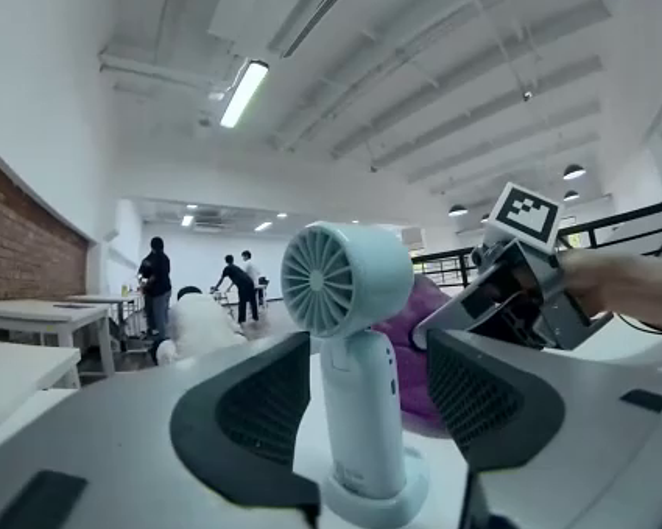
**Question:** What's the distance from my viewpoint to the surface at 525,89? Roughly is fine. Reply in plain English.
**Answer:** The surface at 525,89 is at a depth of 2.3 meters.

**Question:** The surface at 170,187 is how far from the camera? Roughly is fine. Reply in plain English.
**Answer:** The surface at 170,187 is at a depth of 3.1 meters.

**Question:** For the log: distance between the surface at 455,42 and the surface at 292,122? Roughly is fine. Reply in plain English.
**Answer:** The straight-line distance between the surface at 455,42 and the surface at 292,122 is 2.7 meters.

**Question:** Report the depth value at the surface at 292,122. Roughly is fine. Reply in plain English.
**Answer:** The distance between the lens and the surface at 292,122 is 3.4 meters.

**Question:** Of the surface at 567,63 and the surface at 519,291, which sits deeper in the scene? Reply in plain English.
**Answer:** Between the surface at 567,63 and the surface at 519,291, the greater distance from the camera belongs to the surface at 567,63.

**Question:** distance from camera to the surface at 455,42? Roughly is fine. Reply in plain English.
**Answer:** The z-distance from the camera to the surface at 455,42 is 1.8 meters.

